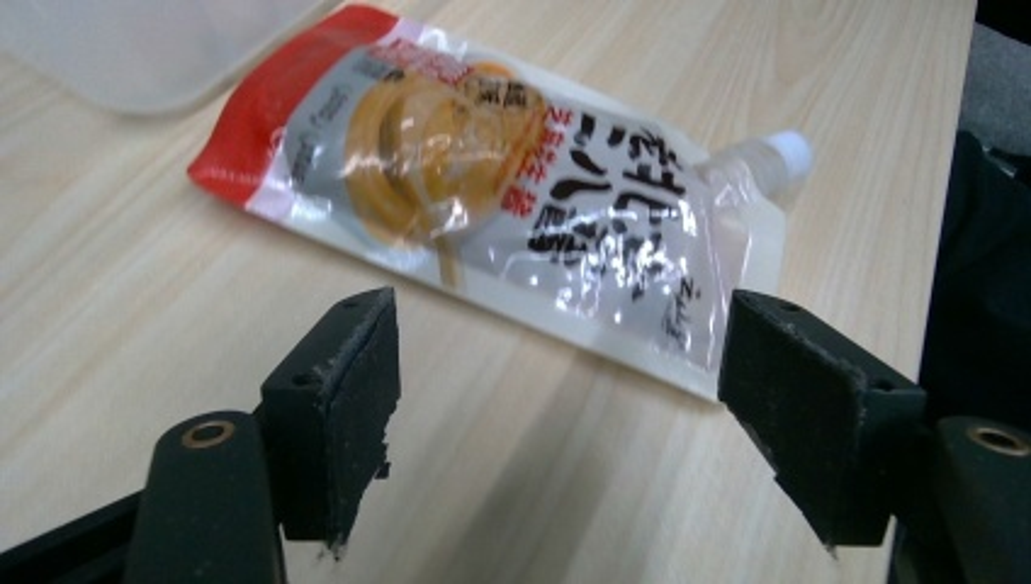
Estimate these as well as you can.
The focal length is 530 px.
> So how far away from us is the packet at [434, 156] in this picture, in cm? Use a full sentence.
The distance between the lens and the packet at [434, 156] is 14.5cm.
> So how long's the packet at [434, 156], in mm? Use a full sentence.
The estimated length of the packet at [434, 156] is 164mm.
